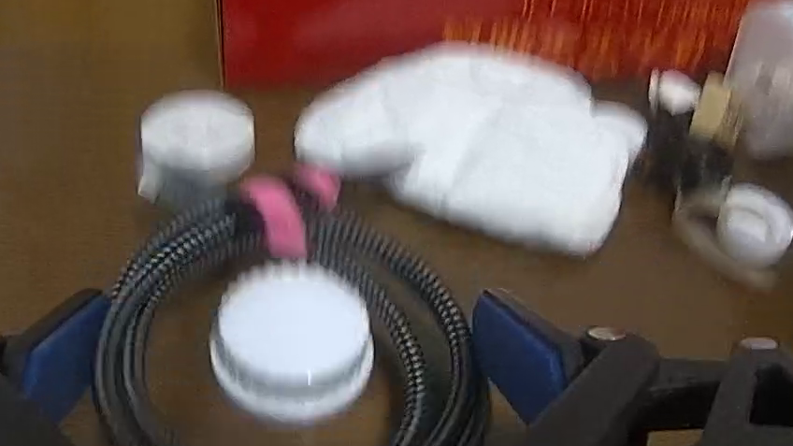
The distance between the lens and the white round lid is 0.158 m.
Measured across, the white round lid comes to 0.040 m.
